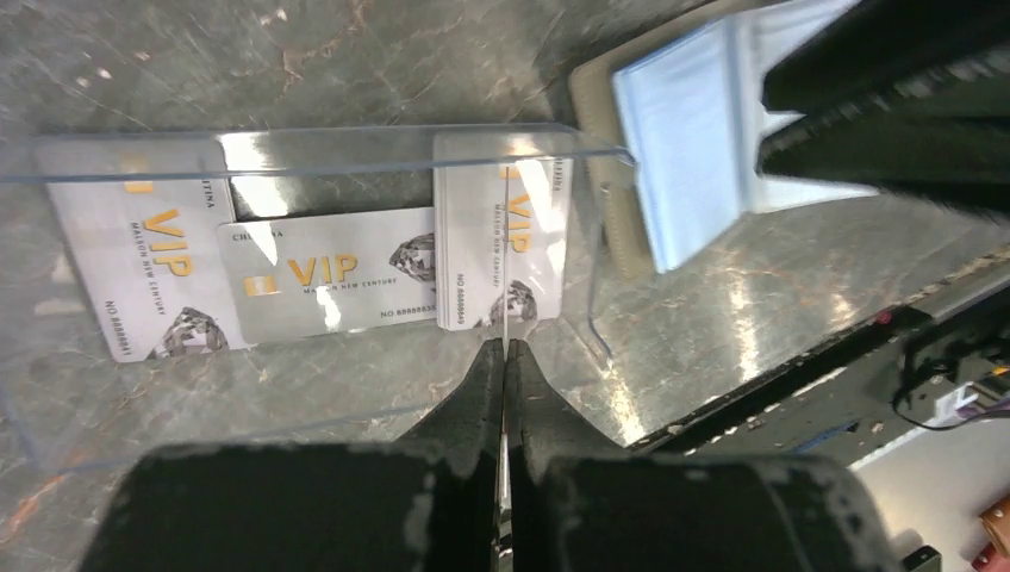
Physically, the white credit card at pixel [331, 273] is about 8.5 centimeters in length.
